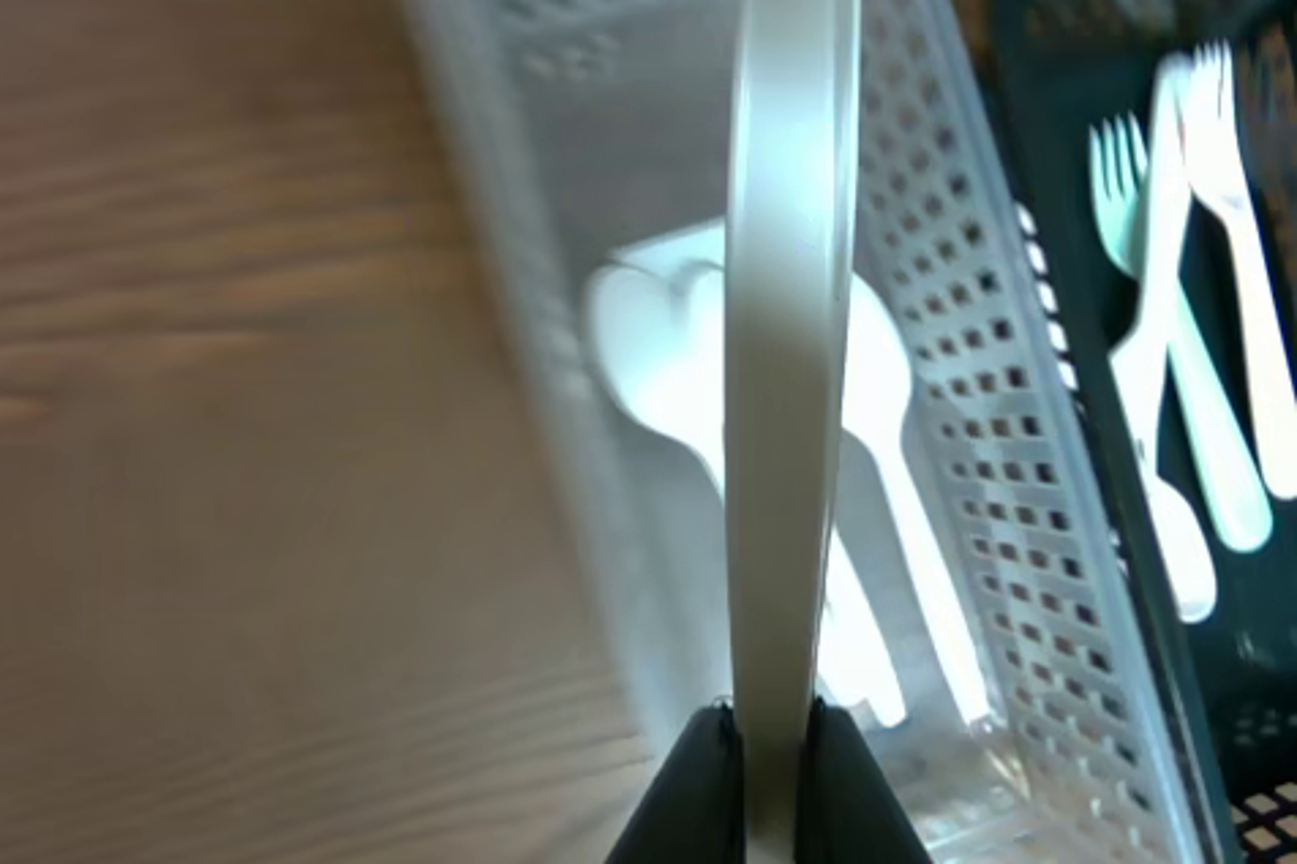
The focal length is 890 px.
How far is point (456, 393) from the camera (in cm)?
29.4
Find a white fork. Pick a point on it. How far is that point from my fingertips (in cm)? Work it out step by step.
Where the fingertips would meet: at (750, 753), depth ~ 9.5 cm
White fork: at (1208, 96), depth ~ 30.2 cm
Forward = object depth - fingertip depth = 30.2 - 9.5 = 20.7 cm
Right of the fingertips ~ 15.5 cm
Down from the fingertips ~ -15.2 cm
Total distance = sqrt(forward**2 + right**2 + down**2) = sqrt(20.7**2 + 15.5**2 + (-15.2)**2) = 30.0 cm
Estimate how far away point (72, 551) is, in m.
0.279
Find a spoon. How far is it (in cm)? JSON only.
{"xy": [658, 369], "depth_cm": 29.8}
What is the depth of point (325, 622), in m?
0.288
